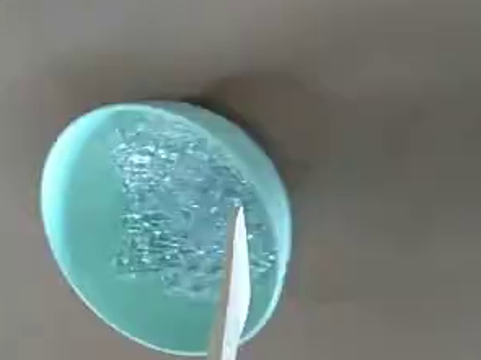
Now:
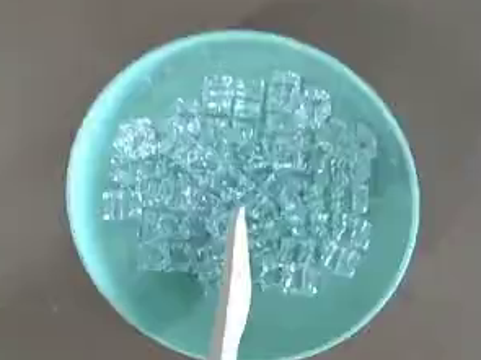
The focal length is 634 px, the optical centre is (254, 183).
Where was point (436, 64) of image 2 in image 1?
[383, 165]
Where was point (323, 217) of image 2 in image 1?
hidden
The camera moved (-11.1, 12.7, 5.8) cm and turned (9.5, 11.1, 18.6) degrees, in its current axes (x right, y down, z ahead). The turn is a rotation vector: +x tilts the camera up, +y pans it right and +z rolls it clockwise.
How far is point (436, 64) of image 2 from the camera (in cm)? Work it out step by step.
Same point in image 1: (383, 165)
Lens distortion: small
With the camera's turn undone = (383, 165) rotated by (-9.5, -11.1, -18.6) degrees = (265, 248)
Disparity in y = 248 - 64 = 184 px
Pixels from centre = 248 - 183 = 65 px
Depth = (focal length * move down - pixels from centre * move ahead) / disparity = (634 * 12.7 - 65 * 5.8) / 184 = (8051.8 - 377) / 184 = 7674.8 / 184 = 41.7 cm
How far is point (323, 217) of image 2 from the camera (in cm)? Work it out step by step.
Same point in image 1: hidden, so can't triangulate
Depth: about 40.2 cm
